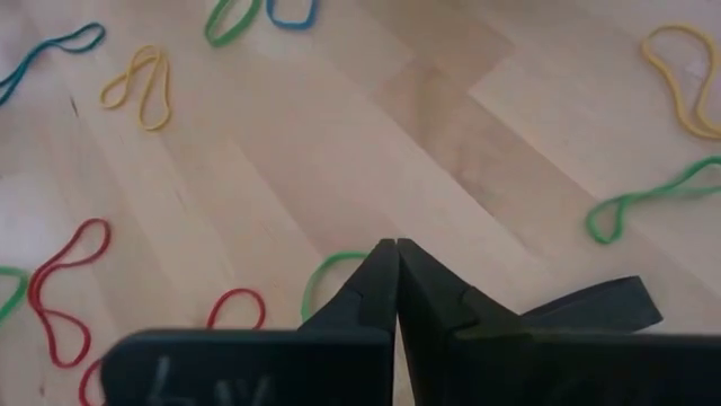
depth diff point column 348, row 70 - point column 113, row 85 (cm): -6
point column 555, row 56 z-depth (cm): 23
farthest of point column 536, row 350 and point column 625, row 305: point column 625, row 305
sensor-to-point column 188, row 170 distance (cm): 27
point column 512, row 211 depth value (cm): 21
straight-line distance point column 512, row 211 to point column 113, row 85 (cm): 35
